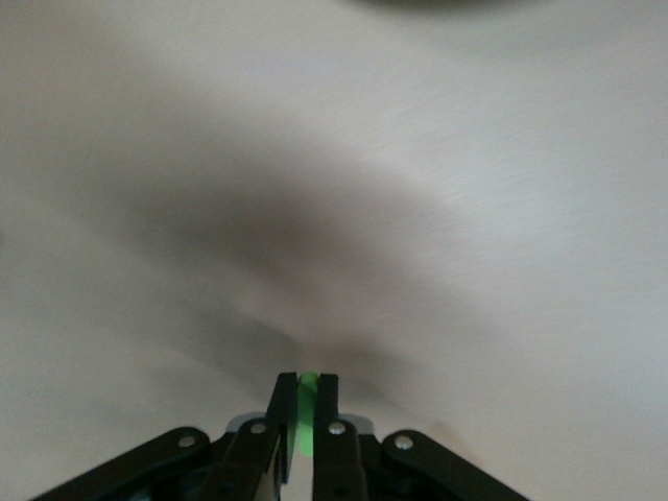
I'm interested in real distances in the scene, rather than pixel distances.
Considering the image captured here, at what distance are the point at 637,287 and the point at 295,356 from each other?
0.14 meters

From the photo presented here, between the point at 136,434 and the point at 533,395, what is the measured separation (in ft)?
0.58

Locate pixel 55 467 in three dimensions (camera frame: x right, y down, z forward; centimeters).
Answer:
(-13.1, 10.1, 18.7)

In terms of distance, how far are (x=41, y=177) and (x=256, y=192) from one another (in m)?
0.09

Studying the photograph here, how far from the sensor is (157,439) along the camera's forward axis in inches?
4.39

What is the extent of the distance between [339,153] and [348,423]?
9.7cm

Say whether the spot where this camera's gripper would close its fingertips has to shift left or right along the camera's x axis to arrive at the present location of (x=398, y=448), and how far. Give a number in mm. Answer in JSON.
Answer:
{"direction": "right", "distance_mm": 27}

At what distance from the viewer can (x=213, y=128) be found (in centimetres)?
15.9

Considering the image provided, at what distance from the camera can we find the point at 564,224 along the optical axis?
0.518 ft

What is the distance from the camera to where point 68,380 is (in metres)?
0.18

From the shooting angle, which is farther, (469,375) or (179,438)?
(469,375)

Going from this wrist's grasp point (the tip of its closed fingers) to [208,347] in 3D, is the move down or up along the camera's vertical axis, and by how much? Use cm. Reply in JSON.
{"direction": "up", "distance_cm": 1.9}

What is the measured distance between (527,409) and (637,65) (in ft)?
0.46

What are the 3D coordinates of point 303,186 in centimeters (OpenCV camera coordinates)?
(-1.3, -2.6, 16.0)

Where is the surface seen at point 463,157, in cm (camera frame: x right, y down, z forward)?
(4.9, -3.7, 15.6)

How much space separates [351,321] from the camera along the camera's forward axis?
0.553ft

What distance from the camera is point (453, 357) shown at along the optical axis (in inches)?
6.65

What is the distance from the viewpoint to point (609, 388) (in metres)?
0.17

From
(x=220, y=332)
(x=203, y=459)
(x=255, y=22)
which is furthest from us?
(x=220, y=332)

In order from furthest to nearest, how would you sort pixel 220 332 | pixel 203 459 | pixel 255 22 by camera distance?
pixel 220 332 > pixel 255 22 > pixel 203 459

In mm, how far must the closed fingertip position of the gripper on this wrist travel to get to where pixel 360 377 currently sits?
24

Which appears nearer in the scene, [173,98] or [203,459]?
[203,459]

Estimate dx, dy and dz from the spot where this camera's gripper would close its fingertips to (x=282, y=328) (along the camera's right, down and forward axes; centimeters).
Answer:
(-1.2, -2.8, 0.7)

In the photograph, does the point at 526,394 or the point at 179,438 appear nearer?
the point at 179,438

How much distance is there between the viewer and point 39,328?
176 millimetres

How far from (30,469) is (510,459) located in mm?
220

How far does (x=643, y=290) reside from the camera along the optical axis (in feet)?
0.53
